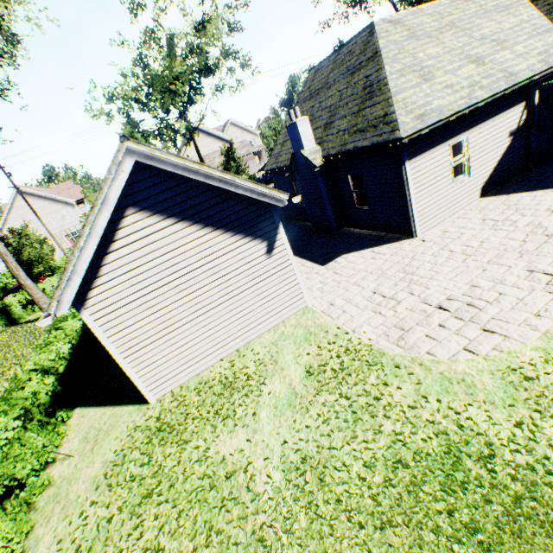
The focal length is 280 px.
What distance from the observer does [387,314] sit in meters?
7.01

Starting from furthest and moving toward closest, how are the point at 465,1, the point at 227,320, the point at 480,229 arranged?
the point at 465,1, the point at 480,229, the point at 227,320

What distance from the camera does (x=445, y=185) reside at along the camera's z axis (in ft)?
32.8

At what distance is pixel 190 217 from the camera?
659 cm

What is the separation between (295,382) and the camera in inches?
242

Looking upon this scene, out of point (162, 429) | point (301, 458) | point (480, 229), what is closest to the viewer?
point (301, 458)

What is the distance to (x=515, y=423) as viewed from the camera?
12.9 feet

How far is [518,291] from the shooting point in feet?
20.0

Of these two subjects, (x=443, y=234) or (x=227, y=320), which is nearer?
(x=227, y=320)

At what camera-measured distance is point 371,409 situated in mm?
4887

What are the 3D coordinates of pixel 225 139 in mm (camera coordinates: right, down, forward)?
(-9215, -24967, 50406)

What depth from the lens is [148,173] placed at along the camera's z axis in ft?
19.7

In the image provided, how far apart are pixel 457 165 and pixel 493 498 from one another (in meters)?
10.9

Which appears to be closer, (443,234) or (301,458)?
(301,458)

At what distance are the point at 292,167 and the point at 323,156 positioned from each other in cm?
217

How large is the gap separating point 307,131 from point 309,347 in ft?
31.6

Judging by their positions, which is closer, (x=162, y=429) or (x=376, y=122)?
(x=162, y=429)

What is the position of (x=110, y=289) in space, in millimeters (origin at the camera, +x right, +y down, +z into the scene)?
(-3753, 302, 6238)

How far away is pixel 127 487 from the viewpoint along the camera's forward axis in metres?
5.28

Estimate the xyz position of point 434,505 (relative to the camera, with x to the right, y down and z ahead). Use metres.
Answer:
(2.00, 2.90, 3.51)

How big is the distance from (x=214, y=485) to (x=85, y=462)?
3709mm

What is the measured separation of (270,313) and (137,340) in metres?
3.55

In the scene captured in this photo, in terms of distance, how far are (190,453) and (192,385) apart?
79.5 inches
